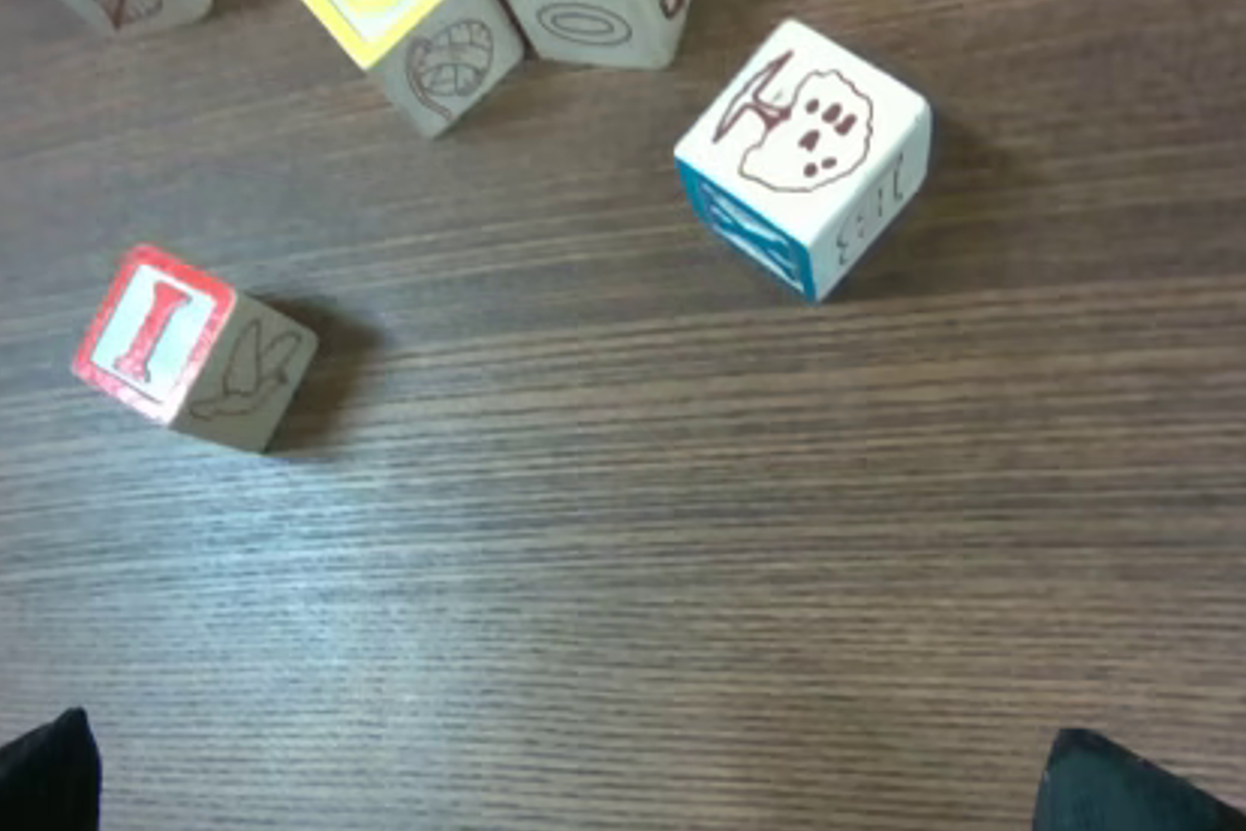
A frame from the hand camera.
The distance between the camera and the cube at (194, 350) comes out to 18.5 cm.
To grasp the cube at (194, 350), the gripper must open about 4.0 cm.
The distance between the camera and the red drawing at (808, 152) comes out to 15.6 cm.
